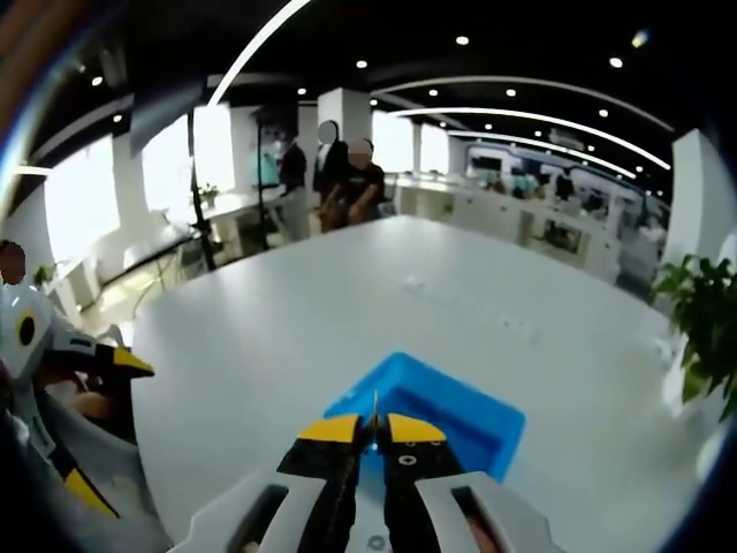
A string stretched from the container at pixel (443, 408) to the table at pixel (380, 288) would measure 31 centimeters.
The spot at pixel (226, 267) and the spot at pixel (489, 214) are 240 centimeters apart.
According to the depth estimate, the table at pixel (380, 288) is 52 centimeters from the camera.
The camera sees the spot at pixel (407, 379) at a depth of 28 centimeters.
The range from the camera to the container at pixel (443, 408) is 26 centimeters.
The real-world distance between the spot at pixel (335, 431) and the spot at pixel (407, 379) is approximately 22 centimeters.
